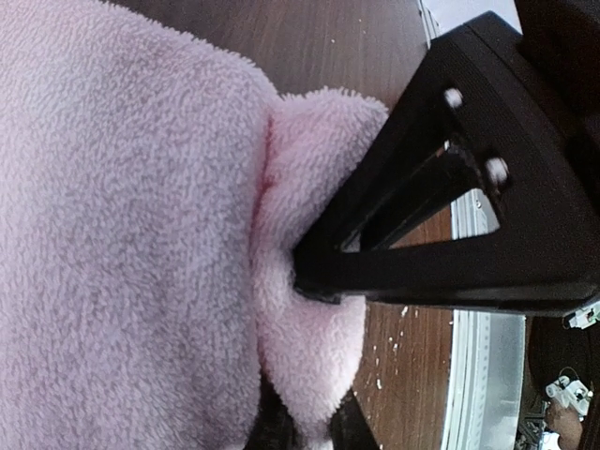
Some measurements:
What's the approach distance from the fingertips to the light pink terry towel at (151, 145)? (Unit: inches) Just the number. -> 0.3
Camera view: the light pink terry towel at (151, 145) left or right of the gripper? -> left
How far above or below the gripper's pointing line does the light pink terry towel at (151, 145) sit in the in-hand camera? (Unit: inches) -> up: 3.1
